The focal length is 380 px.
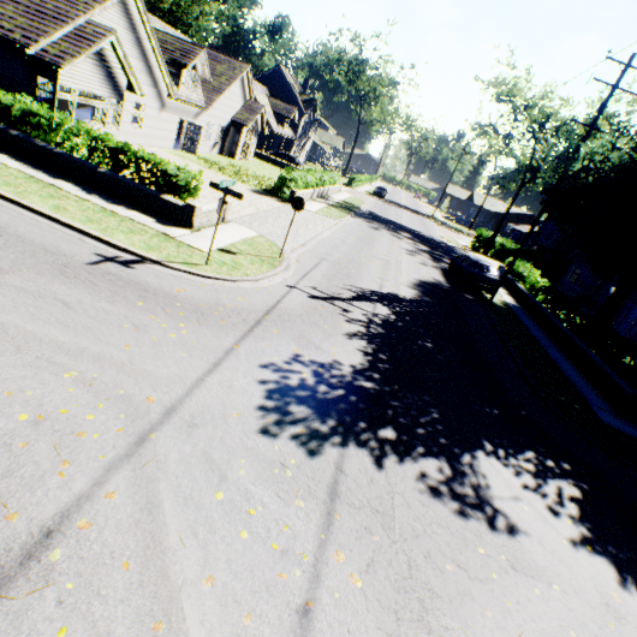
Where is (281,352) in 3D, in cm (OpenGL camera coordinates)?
(-79, -73, -849)

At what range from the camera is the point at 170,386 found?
635 cm

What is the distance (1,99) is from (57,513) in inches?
624

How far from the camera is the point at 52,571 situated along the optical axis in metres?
3.70

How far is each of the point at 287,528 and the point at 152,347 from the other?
3.97 m

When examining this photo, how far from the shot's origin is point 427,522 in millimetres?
5813

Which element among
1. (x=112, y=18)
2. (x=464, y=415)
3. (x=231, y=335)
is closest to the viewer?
(x=231, y=335)

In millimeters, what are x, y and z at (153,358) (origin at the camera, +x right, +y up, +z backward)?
(-2869, -683, -6792)

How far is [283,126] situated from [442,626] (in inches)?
2047

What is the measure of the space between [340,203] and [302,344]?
2771 cm

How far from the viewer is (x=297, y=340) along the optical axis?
9217 mm

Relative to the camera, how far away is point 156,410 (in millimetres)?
5816

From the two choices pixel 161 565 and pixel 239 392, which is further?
pixel 239 392

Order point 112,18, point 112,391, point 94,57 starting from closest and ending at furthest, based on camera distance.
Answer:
point 112,391 → point 94,57 → point 112,18

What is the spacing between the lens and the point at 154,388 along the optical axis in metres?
6.18

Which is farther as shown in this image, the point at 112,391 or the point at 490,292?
the point at 490,292

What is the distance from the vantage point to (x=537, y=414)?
10.4 m

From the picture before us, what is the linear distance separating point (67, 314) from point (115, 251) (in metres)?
3.46

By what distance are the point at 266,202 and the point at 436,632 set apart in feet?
71.2

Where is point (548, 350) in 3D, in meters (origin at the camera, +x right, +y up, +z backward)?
(9.78, -1.32, -16.20)

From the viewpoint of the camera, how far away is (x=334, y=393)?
7.85 m

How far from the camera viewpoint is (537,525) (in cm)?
658

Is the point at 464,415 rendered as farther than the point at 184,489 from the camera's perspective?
Yes
